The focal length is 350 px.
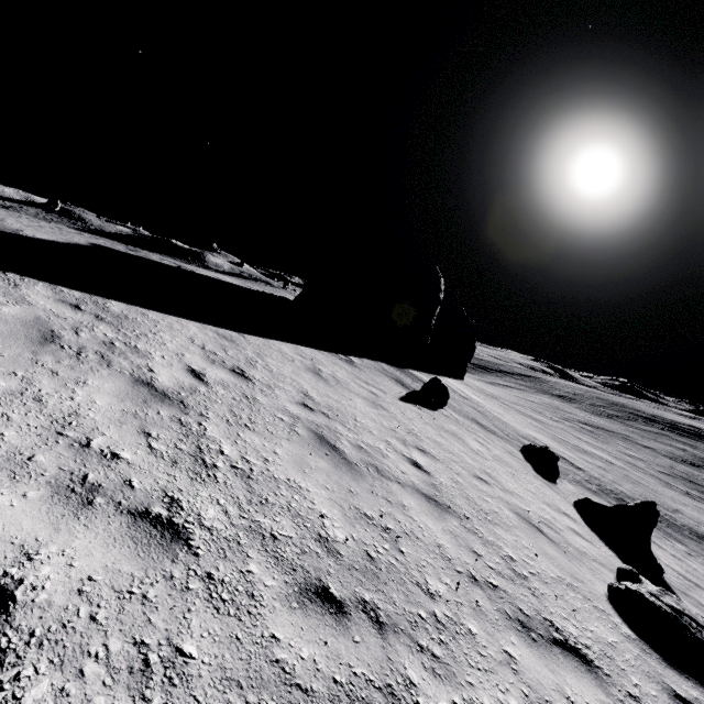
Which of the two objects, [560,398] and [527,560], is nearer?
[527,560]

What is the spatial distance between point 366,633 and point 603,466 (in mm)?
24423

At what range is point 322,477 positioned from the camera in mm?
4484

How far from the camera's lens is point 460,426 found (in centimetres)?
1245

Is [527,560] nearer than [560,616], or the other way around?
[560,616]

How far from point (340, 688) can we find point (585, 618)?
12.6ft

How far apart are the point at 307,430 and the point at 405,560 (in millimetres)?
2523

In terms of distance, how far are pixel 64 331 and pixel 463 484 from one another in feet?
22.9

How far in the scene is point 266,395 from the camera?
626 centimetres

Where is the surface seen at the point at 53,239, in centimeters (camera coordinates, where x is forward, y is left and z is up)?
(1026, 870, 329)

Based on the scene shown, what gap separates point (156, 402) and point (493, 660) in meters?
4.27

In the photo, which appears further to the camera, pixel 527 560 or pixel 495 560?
pixel 527 560

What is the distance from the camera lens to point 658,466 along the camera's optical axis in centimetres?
2864

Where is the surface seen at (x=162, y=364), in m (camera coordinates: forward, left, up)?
(5.34, 2.88, -0.19)

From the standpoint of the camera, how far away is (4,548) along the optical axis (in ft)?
6.51

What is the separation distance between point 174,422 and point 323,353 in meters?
8.99

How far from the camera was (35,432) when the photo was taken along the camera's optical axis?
288 centimetres

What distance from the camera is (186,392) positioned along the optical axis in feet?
16.0

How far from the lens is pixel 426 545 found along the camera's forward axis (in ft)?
13.6

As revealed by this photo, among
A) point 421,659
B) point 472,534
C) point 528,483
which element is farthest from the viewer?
point 528,483

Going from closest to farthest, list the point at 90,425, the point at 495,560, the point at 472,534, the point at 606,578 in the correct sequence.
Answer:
1. the point at 90,425
2. the point at 495,560
3. the point at 472,534
4. the point at 606,578

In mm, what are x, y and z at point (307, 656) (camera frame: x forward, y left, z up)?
(2244, 284, -1939)

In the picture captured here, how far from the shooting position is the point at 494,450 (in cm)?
1159
